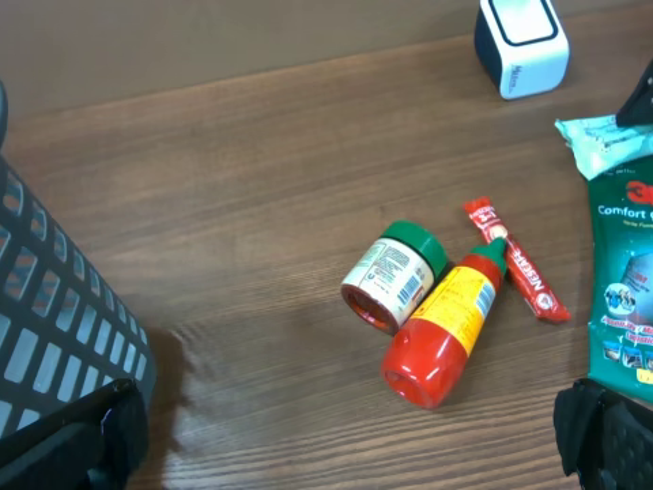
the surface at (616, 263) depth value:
0.40m
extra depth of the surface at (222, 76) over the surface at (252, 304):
0.20m
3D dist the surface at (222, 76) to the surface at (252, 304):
0.37m
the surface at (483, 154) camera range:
0.51m
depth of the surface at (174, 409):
0.40m
